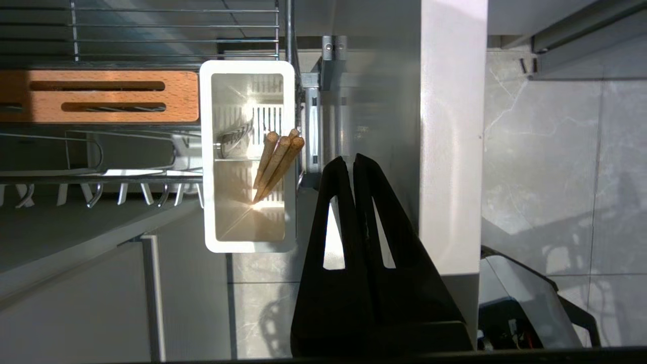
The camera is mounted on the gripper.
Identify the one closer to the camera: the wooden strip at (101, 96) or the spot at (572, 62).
the wooden strip at (101, 96)
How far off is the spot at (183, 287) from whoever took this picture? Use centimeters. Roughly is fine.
53cm
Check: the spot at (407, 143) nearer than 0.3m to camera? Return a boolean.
true
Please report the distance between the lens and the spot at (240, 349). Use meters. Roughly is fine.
0.94m
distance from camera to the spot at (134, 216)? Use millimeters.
470mm
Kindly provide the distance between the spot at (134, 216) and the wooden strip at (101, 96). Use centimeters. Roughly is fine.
22cm
